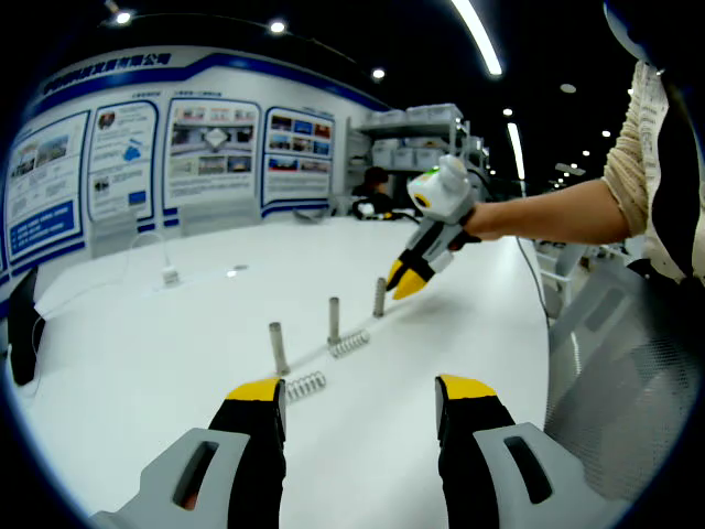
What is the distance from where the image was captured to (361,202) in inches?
55.53

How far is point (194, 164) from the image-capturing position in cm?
152.2

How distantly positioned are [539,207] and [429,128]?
2502mm

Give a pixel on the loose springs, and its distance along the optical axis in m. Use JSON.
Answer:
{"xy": [306, 384], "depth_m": 0.194}

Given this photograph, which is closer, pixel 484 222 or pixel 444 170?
pixel 444 170

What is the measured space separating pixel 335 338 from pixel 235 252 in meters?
0.487

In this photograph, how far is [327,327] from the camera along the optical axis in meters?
0.299

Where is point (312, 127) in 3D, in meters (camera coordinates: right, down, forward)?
(-0.497, -1.632, 2.278)

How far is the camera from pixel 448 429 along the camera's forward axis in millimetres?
62

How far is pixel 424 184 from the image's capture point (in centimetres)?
26.8

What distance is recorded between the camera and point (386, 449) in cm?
13.9

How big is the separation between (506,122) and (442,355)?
5.324 metres

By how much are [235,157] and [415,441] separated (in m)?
2.344

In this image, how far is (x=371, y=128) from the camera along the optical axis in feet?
8.399

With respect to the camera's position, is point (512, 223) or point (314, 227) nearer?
point (512, 223)

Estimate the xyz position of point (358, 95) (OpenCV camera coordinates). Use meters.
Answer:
(0.037, -2.419, 2.574)

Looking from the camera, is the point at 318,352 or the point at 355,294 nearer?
the point at 318,352

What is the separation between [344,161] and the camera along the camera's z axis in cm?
278.3
